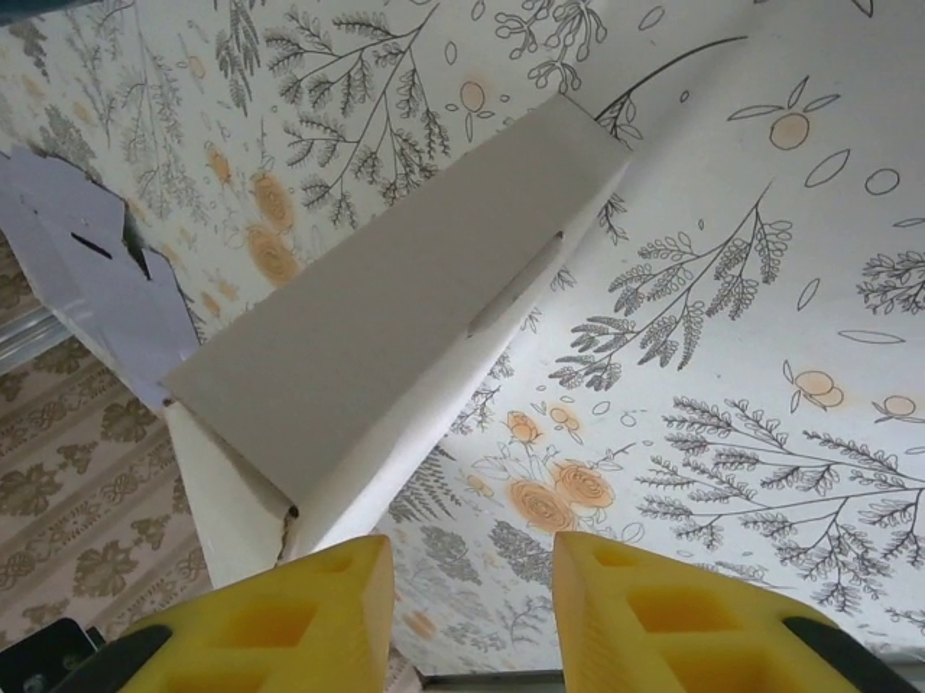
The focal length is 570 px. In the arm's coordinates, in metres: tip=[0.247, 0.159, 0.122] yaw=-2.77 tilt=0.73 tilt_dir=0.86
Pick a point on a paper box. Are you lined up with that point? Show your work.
Paper box: pixel (333, 389)
Where the gripper would land if lowered vertically: (714, 254)
Error right in the picture ~ -0.031 m
Error up in the picture ~ 0.020 m (measured in the arm's xy plane; from this camera angle, the point appears below the landing spot)
Picture right, in the arm's axes = (cos(yaw), sin(yaw)) = (cos(-2.77), sin(-2.77)) = (-0.932, -0.363)
Picture up, in the arm's axes = (-sin(yaw), cos(yaw)) = (0.363, -0.932)
Move = error right * picture right + error up * picture up = -0.031 * (-0.932, -0.363) + 0.020 * (0.363, -0.932) = (0.036, -0.007) m
Goal = tip + move = (0.247, 0.159) + (0.036, -0.007) = (0.283, 0.152) m
Length of the move = sqrt(0.036**2 + (-0.007)**2) = 0.037 m
Lined up (within 0.02 m)? 0.037 >= 0.02, so no
